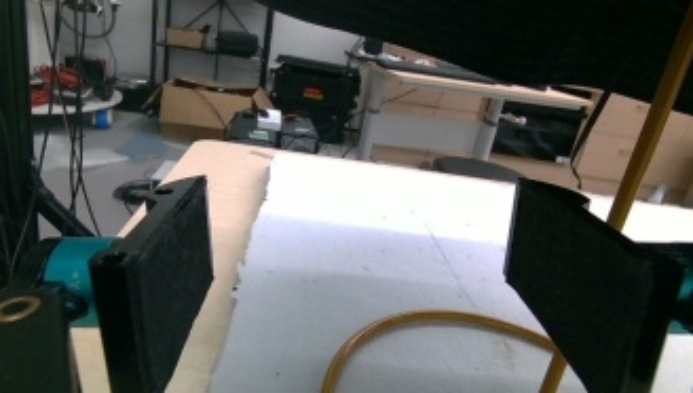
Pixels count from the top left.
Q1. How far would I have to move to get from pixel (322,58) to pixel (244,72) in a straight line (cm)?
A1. Looks like 57.4 cm.

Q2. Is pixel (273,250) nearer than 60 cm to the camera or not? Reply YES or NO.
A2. YES

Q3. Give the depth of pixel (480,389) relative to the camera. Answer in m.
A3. I'd estimate 0.221 m.

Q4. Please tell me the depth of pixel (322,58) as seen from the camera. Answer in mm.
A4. Maybe 3293 mm.

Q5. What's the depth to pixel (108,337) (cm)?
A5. It's roughly 6.8 cm from the lens.

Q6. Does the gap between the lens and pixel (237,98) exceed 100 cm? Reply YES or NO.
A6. YES

